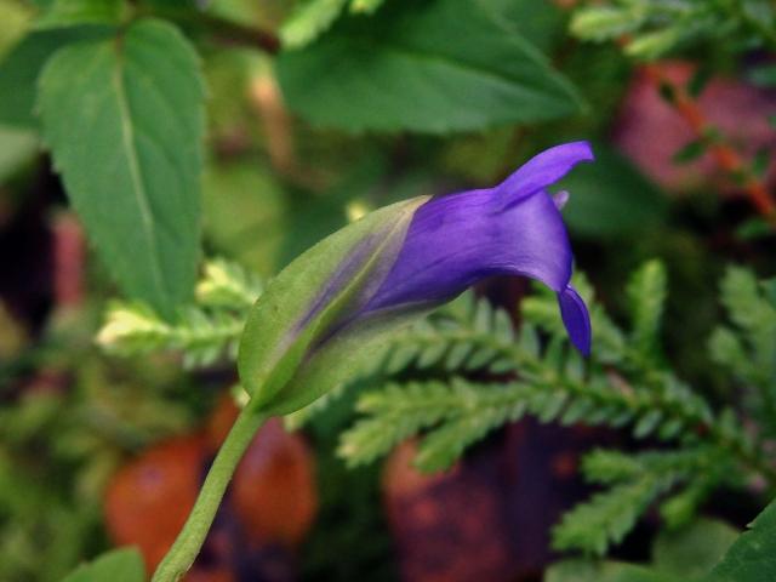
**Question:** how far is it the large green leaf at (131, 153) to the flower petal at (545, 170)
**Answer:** About 5 centimetres, straight-line.

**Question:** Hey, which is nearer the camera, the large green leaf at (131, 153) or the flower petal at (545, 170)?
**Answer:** Going with the flower petal.

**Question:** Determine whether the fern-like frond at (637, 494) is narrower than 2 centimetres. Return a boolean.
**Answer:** True

